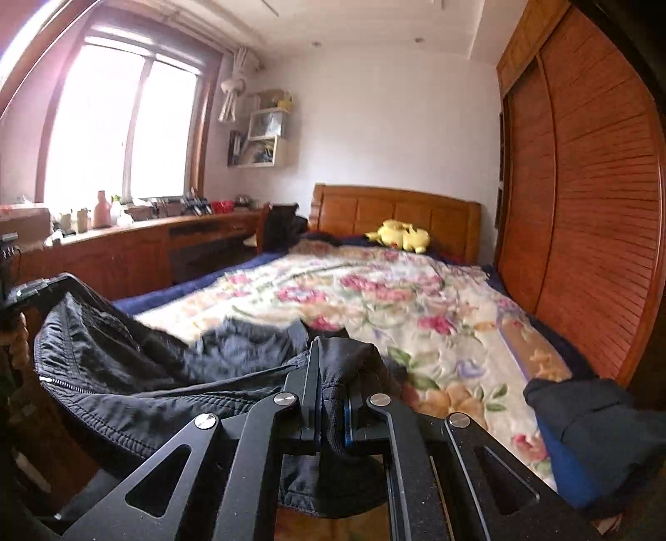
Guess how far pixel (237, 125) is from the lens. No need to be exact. 217cm
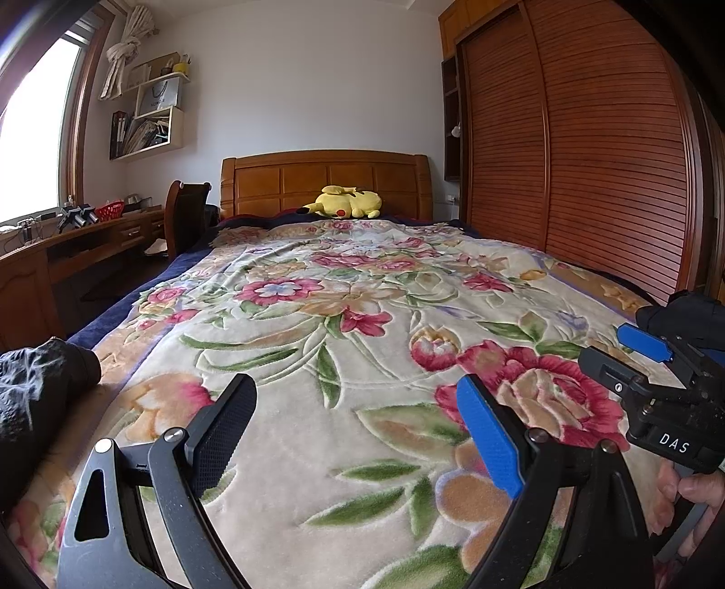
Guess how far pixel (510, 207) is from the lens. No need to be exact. 120cm
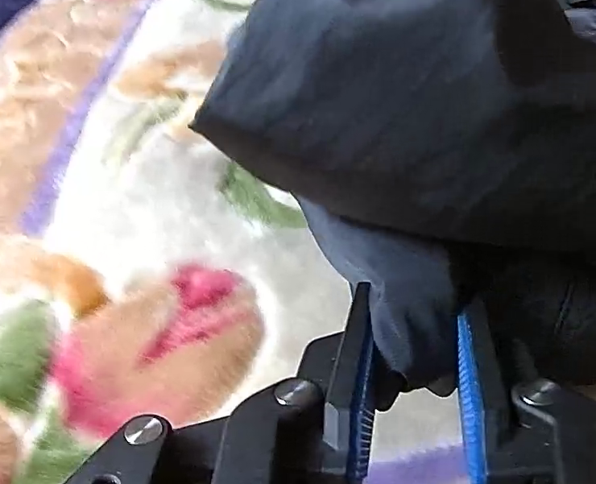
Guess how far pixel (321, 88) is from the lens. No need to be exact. 9cm
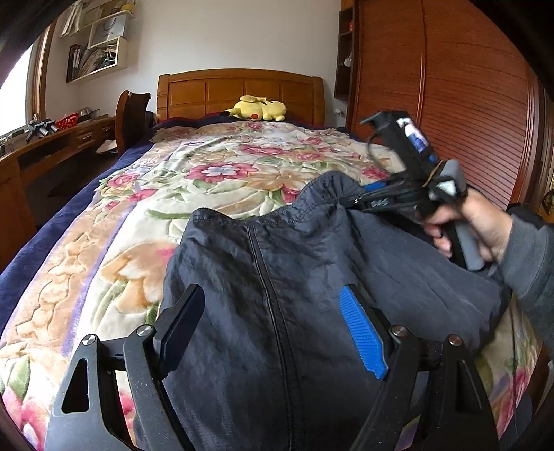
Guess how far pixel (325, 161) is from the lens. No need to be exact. 76cm
